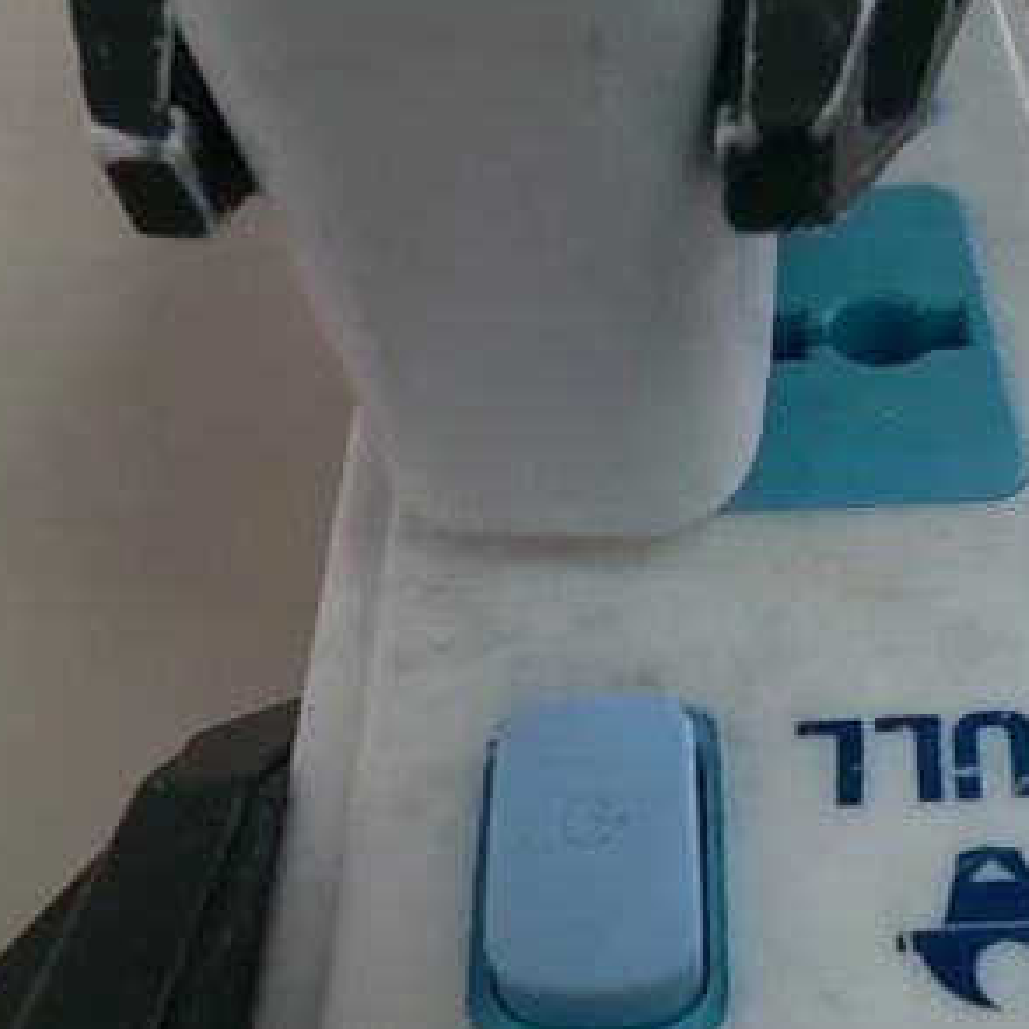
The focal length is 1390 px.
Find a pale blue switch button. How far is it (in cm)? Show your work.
Position in the image: (596, 908)
Endpoints: (484, 862), (701, 862)
Apparent size = 701 - 484 = 217 px
Real size ≈ 1.2 cm
Distance from the camera = focal length * real size / apparent size = 1390 * 1.2 / 217 = 7.7 cm
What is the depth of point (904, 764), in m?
0.078
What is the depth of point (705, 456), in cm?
8.5
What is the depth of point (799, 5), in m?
0.061
